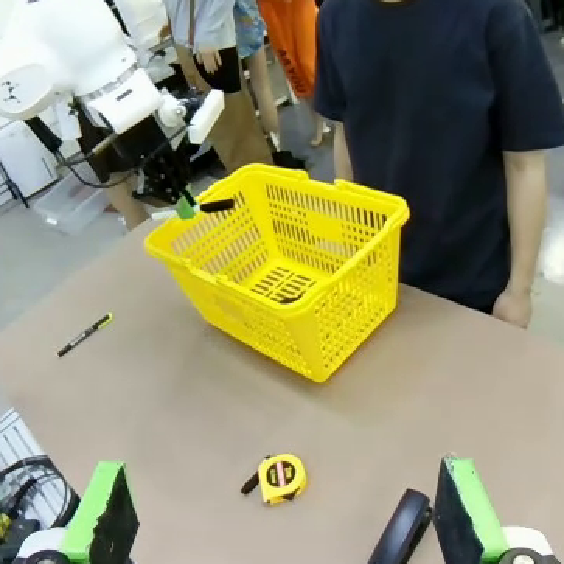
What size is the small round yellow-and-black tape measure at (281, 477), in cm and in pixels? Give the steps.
Actual size ≈ 6.9 cm
Opposite edges: (264, 500), (298, 457)
Size in the image = sqrt((298 - 264)^2 + (500 - 457)^2) = 55 px
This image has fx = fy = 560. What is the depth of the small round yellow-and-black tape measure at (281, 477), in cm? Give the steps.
Depth = focal length * actual size / size in the image = 560 * 6.9 / 55 = 70.3 cm
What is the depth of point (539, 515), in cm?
56.4
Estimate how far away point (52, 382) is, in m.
0.972
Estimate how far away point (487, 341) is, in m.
0.776
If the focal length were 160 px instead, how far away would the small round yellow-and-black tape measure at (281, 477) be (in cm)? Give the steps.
Depth = focal length * actual size / size in the image = 160 * 6.9 / 55 = 20.1 cm
